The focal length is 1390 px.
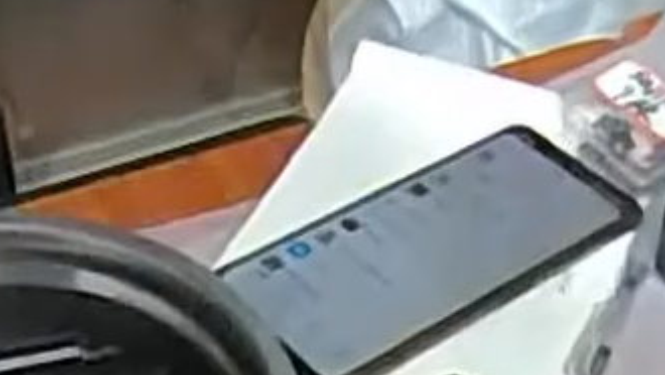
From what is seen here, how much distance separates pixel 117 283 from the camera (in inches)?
18.94

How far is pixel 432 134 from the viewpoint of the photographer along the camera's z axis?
0.583 m

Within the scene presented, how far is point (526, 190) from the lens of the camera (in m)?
0.562

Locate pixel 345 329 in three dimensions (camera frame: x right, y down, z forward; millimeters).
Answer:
(5, 51, 503)

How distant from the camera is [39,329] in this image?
1.571ft

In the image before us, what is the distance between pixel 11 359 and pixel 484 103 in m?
0.234

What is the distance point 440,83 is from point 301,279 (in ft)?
0.432

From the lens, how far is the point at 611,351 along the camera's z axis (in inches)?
19.80

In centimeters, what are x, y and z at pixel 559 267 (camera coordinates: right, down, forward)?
(8.7, 3.0, 53.0)

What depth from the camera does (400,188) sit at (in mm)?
561

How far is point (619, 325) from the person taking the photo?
0.514 metres

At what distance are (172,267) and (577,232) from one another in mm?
165

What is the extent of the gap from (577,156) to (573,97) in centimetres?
2.6

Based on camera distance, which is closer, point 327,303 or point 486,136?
point 327,303

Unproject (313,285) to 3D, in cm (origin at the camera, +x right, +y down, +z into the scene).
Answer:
(-0.7, 3.6, 52.0)

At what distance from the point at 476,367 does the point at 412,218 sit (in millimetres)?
79

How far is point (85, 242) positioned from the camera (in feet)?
1.591

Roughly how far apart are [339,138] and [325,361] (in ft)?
0.389

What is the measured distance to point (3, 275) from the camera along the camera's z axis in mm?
483
